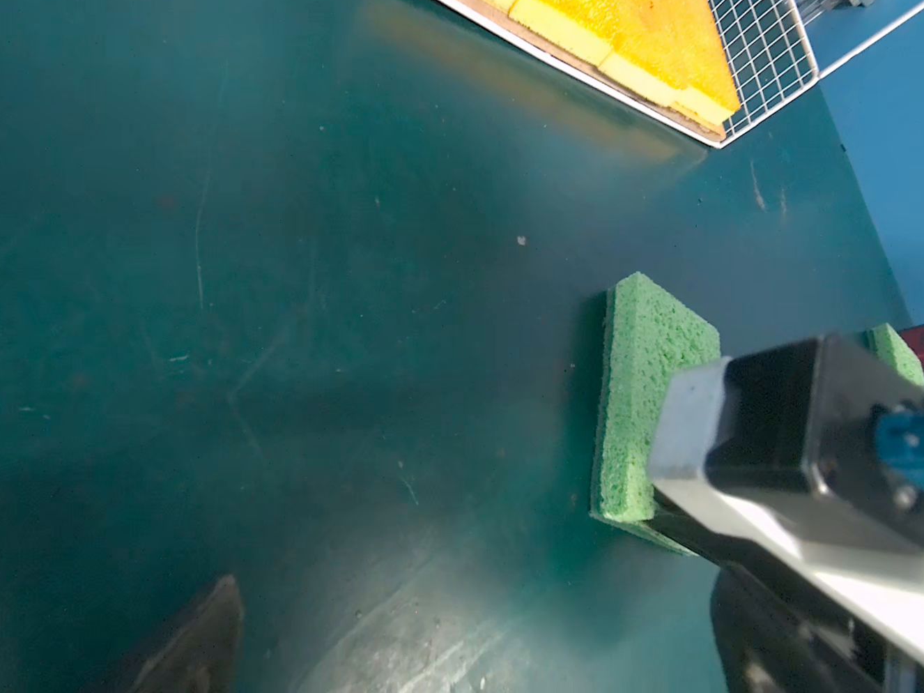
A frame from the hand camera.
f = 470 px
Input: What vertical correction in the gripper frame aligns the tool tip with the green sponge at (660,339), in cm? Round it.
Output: Down by 2 centimetres.
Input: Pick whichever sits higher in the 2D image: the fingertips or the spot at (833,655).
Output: The fingertips.
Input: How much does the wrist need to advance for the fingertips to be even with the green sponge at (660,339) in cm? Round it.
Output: About 14 centimetres.
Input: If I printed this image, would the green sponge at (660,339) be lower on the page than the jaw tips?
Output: No.
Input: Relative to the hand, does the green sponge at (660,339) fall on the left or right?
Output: Right.
